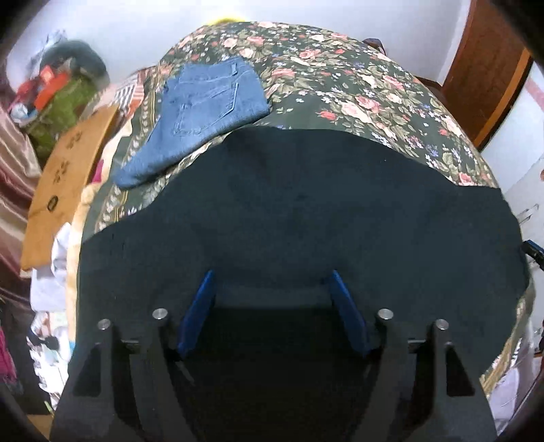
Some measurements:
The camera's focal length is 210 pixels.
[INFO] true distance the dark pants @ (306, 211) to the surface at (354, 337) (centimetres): 7.7
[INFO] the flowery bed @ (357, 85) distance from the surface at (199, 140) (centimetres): 31.5
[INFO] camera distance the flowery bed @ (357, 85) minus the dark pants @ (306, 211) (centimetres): 19.8
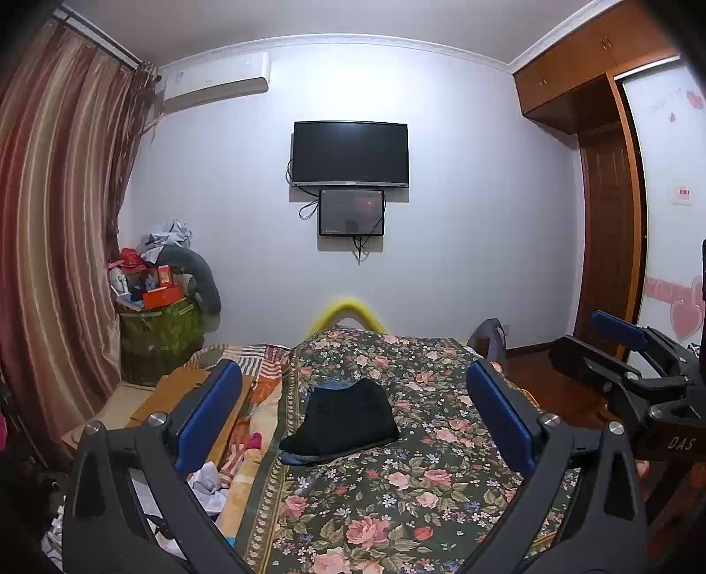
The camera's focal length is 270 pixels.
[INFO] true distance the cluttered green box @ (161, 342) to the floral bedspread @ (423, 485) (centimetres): 150.1
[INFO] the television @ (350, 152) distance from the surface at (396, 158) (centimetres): 28.9
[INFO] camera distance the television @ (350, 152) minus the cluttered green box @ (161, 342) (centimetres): 28.3
